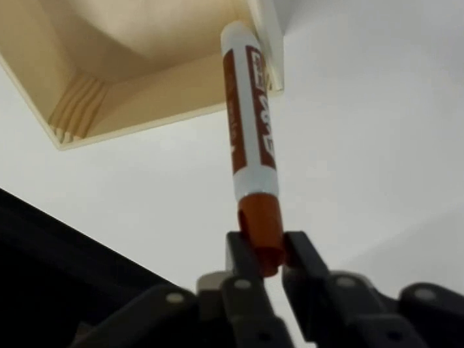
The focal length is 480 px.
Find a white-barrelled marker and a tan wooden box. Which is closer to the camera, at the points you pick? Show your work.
White-barrelled marker: pixel (248, 112), depth ≈ 19.0 cm
Tan wooden box: pixel (168, 95), depth ≈ 26.7 cm
Comparison: 19.0 < 26.7
Closer to the camera: white-barrelled marker
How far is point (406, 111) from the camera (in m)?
0.297
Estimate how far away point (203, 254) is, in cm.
42.5
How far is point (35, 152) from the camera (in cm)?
36.8
